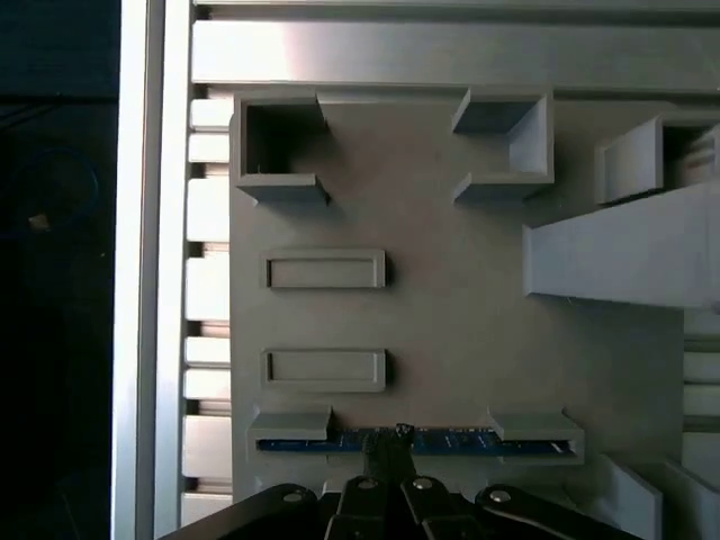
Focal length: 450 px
The camera's distance to the fixture at pixel <450, 326> comes out to 21.3 cm.
In camera coordinates, point <520, 461> has a depth of 18.9 cm.
Measured from the camera, point <459, 156> is 21.2 cm away.
